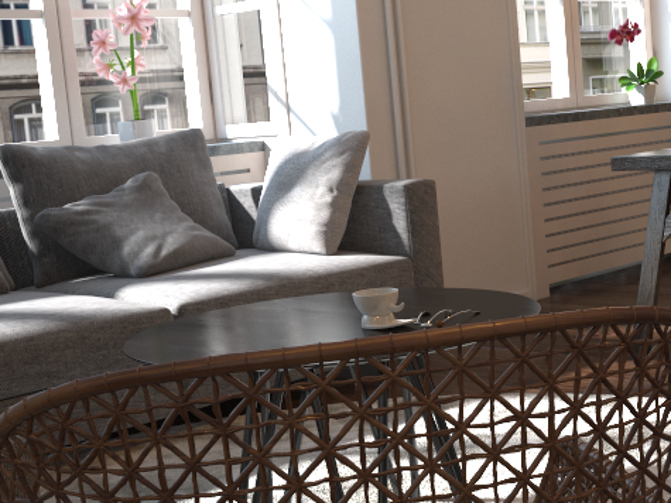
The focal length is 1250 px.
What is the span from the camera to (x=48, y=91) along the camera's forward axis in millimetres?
18788

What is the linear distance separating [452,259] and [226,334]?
8.80 ft

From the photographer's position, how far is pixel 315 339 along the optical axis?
240 centimetres

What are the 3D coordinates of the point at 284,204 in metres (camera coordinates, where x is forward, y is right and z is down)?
(4.30, -0.17, -0.16)

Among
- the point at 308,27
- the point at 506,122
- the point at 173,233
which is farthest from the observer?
the point at 506,122

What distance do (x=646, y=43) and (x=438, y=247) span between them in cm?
276

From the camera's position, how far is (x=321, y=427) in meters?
2.40

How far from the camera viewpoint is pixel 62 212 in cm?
411

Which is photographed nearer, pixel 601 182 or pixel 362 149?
pixel 362 149

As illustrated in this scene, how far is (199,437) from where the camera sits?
363 centimetres

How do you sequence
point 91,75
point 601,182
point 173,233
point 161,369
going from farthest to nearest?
point 91,75 > point 601,182 > point 173,233 > point 161,369

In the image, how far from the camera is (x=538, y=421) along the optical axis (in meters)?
3.39

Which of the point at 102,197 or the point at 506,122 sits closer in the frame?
the point at 102,197

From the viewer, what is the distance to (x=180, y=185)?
453cm

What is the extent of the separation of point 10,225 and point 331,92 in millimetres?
1360

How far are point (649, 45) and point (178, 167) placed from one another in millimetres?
3027

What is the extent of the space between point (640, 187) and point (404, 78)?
5.81 feet

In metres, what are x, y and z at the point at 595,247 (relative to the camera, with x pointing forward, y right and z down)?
(5.79, 1.22, -0.02)

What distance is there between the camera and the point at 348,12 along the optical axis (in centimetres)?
479

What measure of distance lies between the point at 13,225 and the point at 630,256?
304 centimetres

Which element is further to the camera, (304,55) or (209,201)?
(304,55)

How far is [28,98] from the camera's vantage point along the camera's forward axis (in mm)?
52305

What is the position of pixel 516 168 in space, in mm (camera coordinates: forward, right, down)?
(5404, 789, -361)
